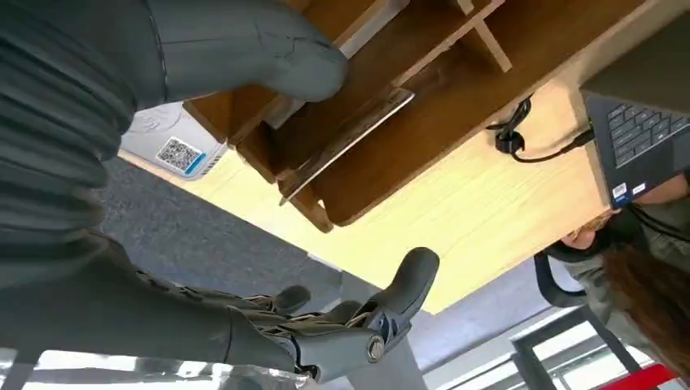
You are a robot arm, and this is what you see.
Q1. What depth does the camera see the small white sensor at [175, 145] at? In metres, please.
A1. 0.234

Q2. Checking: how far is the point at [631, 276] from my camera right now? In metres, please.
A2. 0.552

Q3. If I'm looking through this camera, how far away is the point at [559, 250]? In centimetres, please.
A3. 62.5

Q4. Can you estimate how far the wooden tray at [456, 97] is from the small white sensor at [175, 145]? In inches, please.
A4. 7.1

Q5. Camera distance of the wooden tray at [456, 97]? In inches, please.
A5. 6.0

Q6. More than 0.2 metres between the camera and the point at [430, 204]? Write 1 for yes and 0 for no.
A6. 1

